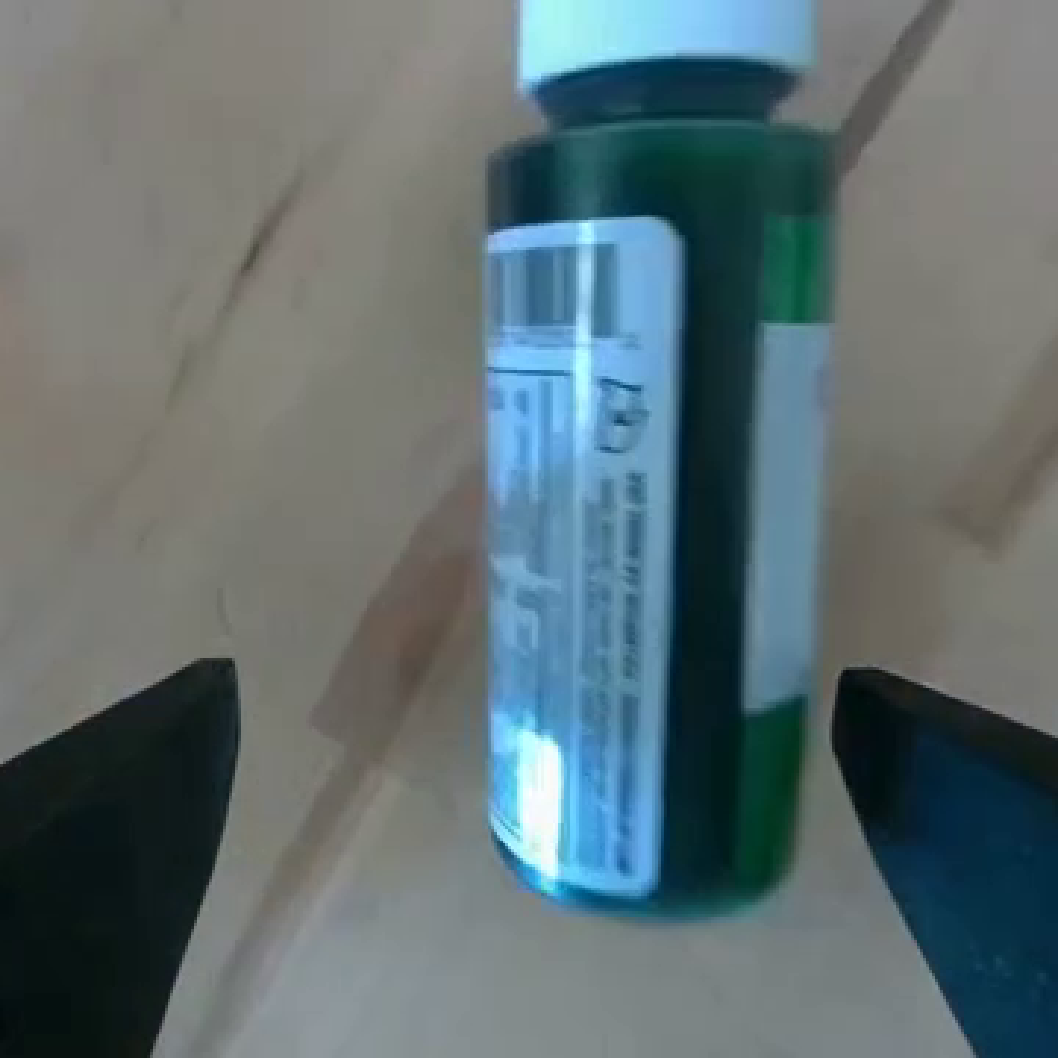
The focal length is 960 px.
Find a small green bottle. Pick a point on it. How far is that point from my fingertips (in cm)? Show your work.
Where the fingertips would meet: pixel (543, 704), depth ≈ 11.0 cm
Small green bottle: pixel (659, 207), depth ≈ 8.0 cm
Ahead = object depth − fingertip depth = 8.0 − 11.0 = -3.0 cm
Right of the fingertips ≈ 0.7 cm
Down from the fingertips ≈ -4.7 cm
Total distance = √(ahead² + right² + down²) = √((-3.0)² + 0.7² + (-4.7)²) = 5.6 cm
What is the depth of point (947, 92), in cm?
11.0
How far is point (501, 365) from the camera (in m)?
0.09
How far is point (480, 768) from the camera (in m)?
0.13
